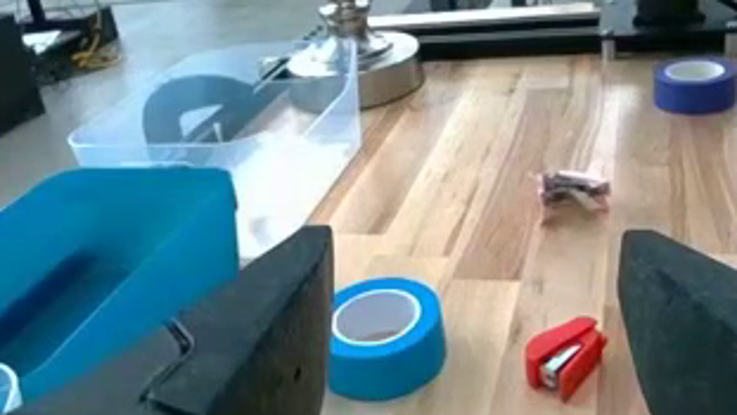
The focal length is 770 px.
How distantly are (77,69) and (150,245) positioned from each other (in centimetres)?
428.3

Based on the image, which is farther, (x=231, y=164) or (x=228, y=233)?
(x=231, y=164)

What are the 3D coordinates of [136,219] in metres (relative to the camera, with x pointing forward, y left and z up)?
(0.483, 0.142, -0.006)

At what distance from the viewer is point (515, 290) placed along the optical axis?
16.53 inches

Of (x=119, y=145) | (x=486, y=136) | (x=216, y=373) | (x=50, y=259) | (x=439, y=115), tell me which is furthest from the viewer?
(x=439, y=115)

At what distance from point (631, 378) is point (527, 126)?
0.297 meters

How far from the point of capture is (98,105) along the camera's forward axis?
12.397 ft

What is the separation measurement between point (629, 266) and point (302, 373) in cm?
4.5

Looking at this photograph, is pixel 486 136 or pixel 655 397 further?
pixel 486 136

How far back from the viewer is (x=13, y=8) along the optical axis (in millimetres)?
4630

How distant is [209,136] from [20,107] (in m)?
3.367

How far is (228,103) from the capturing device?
2.280ft

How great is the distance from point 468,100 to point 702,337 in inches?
24.32

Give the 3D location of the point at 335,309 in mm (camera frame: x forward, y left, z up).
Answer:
(390, 16, -50)

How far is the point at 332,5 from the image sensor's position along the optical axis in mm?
710

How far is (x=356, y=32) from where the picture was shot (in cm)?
72.3

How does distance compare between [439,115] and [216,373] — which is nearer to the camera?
[216,373]

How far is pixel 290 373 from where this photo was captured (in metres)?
0.085

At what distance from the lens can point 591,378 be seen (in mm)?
352

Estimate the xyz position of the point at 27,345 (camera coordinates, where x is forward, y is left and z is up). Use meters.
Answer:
(0.445, 0.190, -0.076)

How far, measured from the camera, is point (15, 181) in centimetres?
307.2

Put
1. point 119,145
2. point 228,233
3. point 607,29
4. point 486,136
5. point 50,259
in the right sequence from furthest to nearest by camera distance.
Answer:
point 607,29 → point 486,136 → point 119,145 → point 50,259 → point 228,233

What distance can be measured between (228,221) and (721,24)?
496 mm
